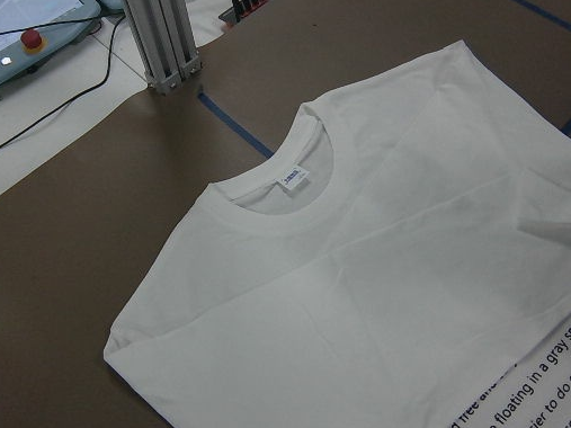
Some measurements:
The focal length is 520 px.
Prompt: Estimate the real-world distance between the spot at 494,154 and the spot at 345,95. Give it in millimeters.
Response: 182 millimeters

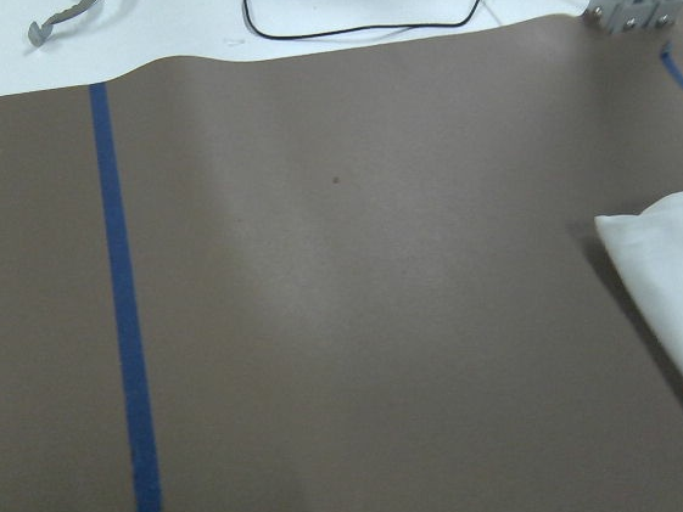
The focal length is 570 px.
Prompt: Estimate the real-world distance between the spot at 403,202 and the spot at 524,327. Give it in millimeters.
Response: 96 millimeters

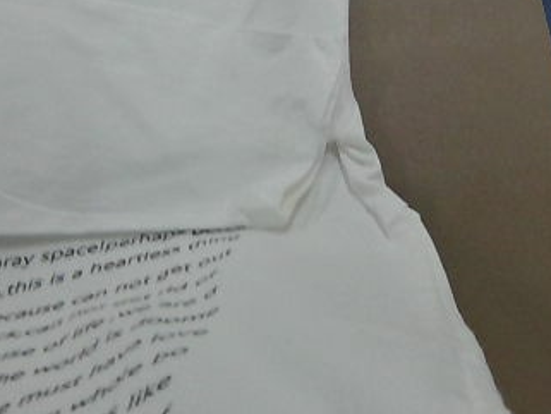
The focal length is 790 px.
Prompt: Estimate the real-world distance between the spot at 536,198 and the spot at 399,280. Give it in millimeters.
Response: 103 millimeters

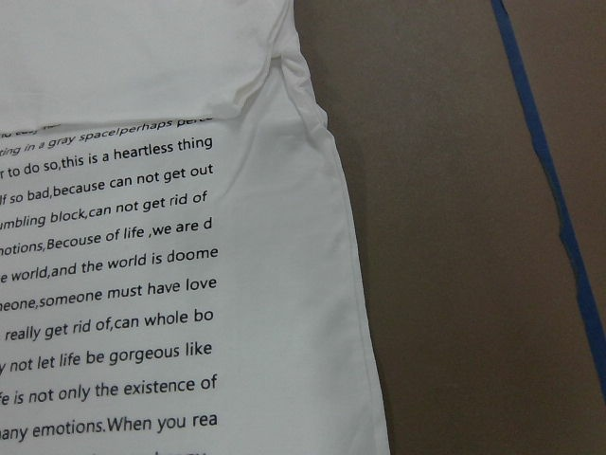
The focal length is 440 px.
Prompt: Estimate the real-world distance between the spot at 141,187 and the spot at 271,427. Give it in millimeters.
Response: 204 millimeters

